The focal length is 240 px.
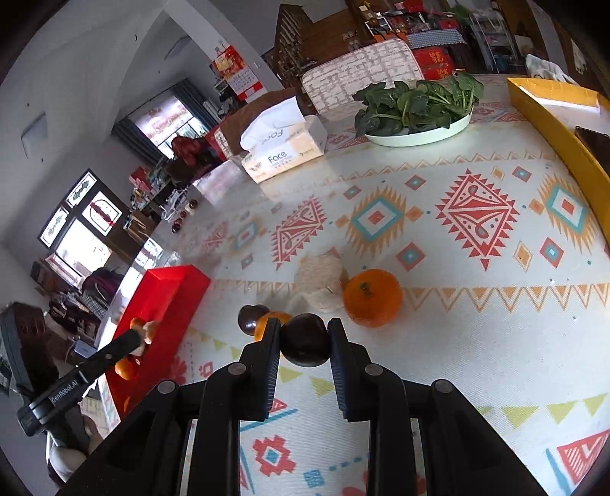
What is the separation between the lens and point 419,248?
0.524ft

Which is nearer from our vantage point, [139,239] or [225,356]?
[225,356]

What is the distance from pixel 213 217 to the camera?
1.504ft

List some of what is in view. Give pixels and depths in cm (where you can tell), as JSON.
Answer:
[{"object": "dark purple-brown round fruit", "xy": [305, 338], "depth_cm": 10.8}, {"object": "pale rough chunk", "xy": [322, 281], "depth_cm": 15.2}, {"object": "tissue box", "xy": [284, 153], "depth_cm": 35.0}, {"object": "yellow box", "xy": [553, 111]}, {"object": "whole orange", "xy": [373, 298], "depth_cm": 12.5}]

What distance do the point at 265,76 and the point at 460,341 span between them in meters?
2.932

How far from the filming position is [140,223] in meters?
3.747

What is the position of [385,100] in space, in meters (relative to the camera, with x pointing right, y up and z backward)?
(0.105, 0.206, -0.228)

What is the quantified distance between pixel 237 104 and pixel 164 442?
3141mm

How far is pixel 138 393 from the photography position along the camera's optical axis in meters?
0.198

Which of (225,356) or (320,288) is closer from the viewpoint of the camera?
(320,288)

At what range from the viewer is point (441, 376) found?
0.334 ft

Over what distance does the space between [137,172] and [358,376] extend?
495.2cm

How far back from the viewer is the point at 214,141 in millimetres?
2493

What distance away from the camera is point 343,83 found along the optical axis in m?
0.622

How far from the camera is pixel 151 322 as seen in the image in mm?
269

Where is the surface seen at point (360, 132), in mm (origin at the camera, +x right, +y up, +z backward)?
(80, 178, -276)

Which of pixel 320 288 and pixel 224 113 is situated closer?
pixel 320 288

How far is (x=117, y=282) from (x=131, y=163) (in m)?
4.793
